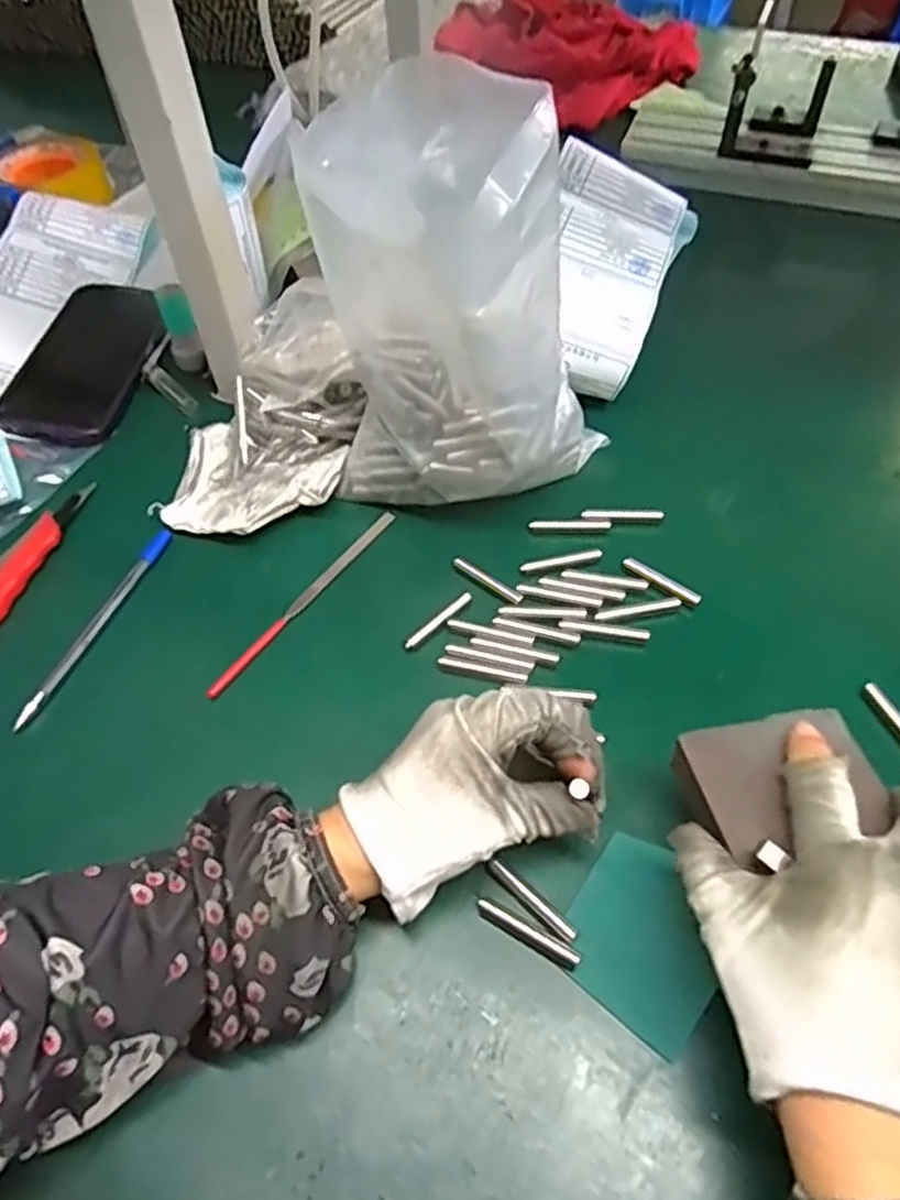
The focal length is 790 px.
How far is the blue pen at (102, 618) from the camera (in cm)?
44.9
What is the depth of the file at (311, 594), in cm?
45.6
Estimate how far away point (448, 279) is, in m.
0.373
